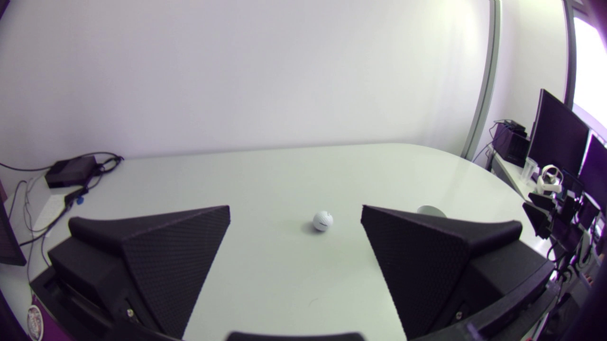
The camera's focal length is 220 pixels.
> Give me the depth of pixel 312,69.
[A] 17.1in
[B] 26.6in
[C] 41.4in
B
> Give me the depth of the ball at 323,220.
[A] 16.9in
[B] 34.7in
A
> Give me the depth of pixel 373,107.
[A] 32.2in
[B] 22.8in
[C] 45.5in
A
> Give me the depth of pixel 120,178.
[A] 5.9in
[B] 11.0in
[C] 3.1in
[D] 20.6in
D
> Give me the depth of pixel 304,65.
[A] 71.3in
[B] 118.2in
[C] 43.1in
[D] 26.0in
D
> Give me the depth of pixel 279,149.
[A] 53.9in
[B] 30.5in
B
